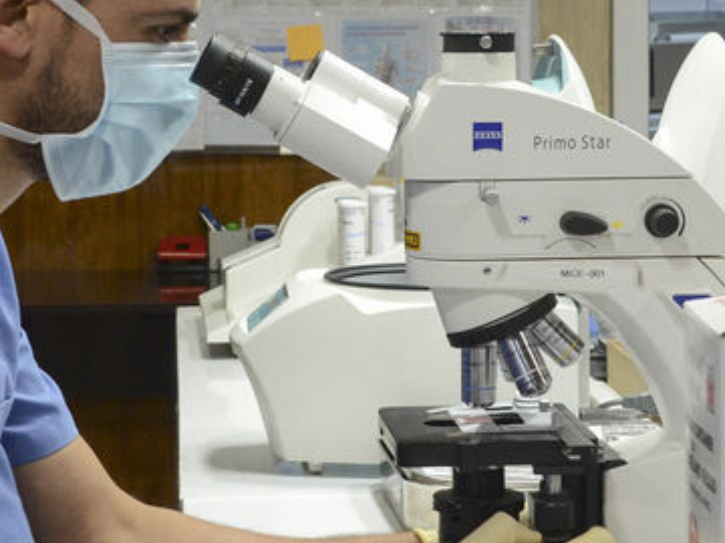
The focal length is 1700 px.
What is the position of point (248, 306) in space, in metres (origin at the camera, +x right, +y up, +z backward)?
(-0.21, -0.06, -3.13)

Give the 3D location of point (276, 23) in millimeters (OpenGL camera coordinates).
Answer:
(-215, 624, -4250)

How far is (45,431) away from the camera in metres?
1.61

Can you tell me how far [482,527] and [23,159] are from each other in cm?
49

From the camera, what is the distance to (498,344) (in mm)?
1574

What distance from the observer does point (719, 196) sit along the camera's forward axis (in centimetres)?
159

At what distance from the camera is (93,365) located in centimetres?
407

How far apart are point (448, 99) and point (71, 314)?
2.55 metres

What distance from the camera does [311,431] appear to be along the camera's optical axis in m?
2.18

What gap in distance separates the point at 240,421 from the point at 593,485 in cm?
108

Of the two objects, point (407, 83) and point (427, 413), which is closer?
point (427, 413)

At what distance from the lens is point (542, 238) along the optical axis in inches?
59.3

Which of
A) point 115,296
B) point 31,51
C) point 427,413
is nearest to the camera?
point 31,51

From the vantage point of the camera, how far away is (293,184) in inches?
169

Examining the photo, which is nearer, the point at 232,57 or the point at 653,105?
the point at 232,57

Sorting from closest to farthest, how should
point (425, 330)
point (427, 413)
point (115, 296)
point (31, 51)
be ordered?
point (31, 51) < point (427, 413) < point (425, 330) < point (115, 296)

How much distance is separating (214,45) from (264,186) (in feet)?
9.12

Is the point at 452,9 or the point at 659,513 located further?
the point at 452,9

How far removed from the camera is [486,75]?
1.49m

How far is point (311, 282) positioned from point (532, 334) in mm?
717

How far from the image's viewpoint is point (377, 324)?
6.99ft

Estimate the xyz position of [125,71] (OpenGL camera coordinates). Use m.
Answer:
(-0.20, 0.17, -1.43)

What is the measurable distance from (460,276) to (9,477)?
47 cm
